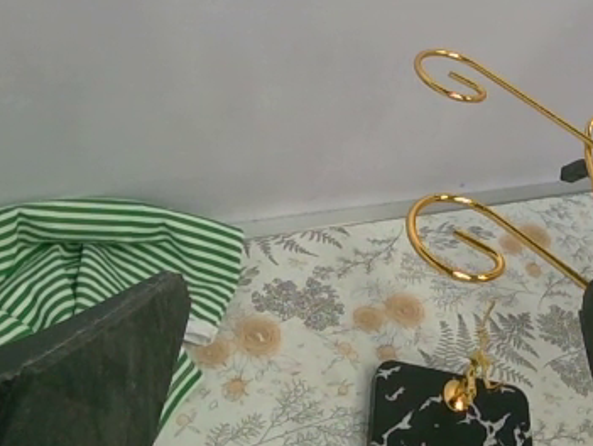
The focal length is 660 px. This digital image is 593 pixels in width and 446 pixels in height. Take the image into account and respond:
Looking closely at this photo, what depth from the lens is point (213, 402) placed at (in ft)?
1.752

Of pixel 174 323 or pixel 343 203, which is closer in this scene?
pixel 174 323

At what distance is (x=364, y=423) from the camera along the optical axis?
0.543m

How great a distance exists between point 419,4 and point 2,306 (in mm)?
409

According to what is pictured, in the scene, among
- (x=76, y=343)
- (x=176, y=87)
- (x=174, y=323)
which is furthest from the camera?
(x=176, y=87)

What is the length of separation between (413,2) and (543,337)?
35.1cm

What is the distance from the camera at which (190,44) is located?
1.668 feet

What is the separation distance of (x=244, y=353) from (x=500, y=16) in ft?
1.251

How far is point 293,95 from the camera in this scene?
579 mm

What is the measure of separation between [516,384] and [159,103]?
40.1 cm

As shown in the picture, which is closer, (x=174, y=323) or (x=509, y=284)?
(x=174, y=323)

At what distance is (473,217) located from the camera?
742mm

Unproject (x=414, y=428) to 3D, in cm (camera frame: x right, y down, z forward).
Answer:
(9.6, 16.6, 52.5)

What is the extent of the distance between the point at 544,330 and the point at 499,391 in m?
0.118

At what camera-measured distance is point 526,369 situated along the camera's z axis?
23.92 inches

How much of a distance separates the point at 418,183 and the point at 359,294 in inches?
6.91

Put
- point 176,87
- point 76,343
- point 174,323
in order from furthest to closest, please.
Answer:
point 176,87, point 174,323, point 76,343

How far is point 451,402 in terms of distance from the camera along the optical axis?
1.785ft

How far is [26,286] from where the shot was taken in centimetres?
54.9

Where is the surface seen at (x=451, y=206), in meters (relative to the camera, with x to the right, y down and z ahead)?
(0.181, -0.018, 0.748)

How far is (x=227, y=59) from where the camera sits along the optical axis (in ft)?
1.738

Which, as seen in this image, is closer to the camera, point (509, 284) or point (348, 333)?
point (348, 333)

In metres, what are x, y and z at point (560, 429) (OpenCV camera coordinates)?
(0.237, 0.188, 0.568)
